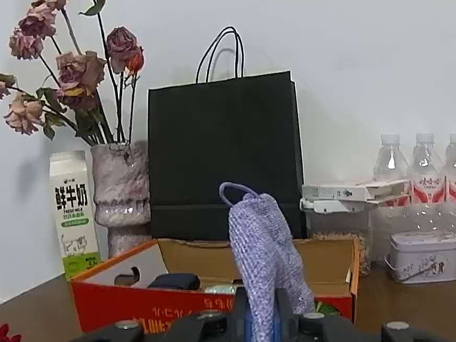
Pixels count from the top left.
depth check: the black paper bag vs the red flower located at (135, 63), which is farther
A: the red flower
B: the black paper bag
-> B
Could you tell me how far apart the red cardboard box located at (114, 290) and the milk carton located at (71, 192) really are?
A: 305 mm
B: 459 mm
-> A
